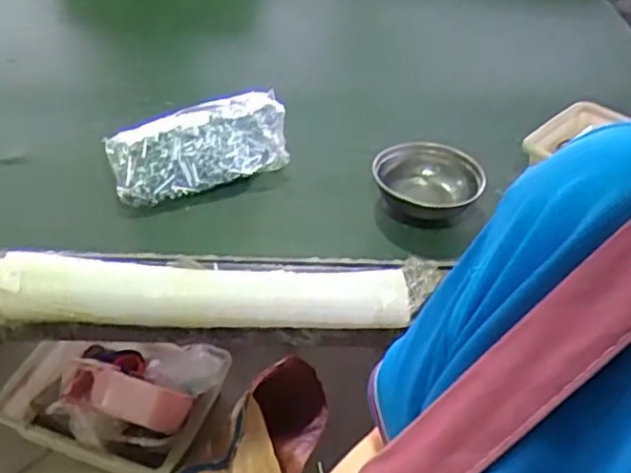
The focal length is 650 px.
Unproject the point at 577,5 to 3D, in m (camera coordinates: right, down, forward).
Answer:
(0.653, -0.578, 1.632)

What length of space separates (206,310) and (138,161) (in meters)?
0.280

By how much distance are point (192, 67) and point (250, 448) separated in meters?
0.901

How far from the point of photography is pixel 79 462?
1.613 m

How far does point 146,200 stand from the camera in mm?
932

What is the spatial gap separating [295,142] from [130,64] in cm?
54.8

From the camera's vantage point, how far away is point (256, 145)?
1028mm

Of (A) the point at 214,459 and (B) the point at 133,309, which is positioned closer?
(B) the point at 133,309

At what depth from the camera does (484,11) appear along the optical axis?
1525 millimetres

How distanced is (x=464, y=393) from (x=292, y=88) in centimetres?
110.6

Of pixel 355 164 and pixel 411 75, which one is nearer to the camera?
pixel 355 164

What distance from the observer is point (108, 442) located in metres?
1.528

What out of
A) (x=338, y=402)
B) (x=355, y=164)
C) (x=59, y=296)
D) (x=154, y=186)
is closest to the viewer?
(x=59, y=296)

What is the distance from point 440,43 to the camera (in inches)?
57.80

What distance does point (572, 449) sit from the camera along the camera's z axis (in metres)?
0.202

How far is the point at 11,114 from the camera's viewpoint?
1.221 metres

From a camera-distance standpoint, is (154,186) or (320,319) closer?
(320,319)

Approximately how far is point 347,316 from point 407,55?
2.727ft

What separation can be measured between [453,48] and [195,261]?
0.919 meters

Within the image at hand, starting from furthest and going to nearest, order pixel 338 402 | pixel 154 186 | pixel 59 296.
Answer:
1. pixel 338 402
2. pixel 154 186
3. pixel 59 296

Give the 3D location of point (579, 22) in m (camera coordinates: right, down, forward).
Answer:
(0.661, -0.536, 1.636)

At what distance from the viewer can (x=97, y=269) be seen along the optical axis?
807 mm

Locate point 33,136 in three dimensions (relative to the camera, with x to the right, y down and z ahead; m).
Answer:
(-0.552, -0.196, 1.283)
